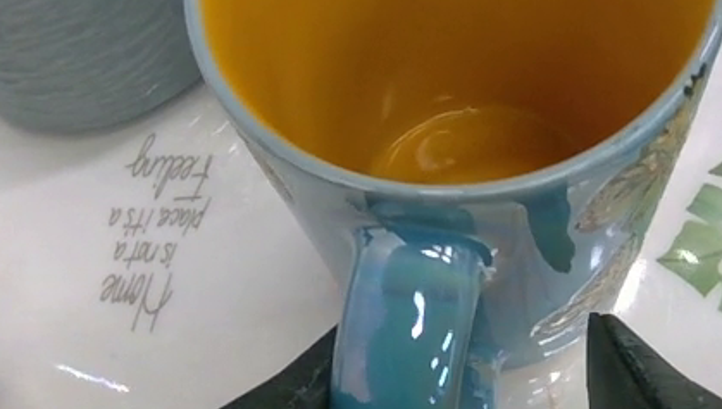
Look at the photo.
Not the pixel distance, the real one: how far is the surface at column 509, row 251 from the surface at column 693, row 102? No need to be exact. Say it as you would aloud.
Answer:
Four centimetres
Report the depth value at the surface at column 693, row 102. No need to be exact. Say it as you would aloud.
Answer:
Eleven centimetres
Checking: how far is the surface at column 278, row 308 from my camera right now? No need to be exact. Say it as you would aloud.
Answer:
Twenty-two centimetres
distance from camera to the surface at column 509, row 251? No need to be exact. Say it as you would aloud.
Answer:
Eleven centimetres
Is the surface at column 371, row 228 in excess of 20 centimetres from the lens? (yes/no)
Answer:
No
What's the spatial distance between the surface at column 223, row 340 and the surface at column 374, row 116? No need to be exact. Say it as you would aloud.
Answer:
Eight centimetres
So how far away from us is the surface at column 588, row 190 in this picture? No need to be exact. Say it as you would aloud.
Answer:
Ten centimetres
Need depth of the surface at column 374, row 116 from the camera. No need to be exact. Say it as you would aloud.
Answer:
Nineteen centimetres
